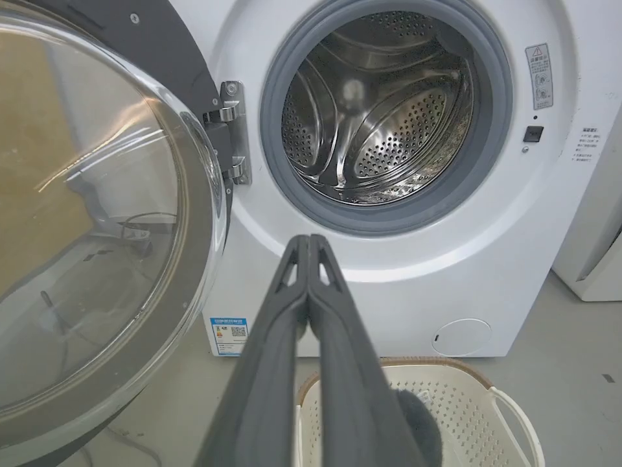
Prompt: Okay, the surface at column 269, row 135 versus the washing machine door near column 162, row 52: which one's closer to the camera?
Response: The washing machine door near column 162, row 52

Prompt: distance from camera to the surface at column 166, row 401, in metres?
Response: Approximately 0.606 metres

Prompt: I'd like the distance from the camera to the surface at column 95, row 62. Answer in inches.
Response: Approximately 8.2 inches

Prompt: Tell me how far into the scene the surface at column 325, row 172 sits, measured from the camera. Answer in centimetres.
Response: Approximately 83.8 centimetres

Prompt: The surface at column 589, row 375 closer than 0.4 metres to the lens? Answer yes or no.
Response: No

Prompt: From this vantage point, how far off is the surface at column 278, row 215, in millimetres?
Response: Approximately 492 millimetres

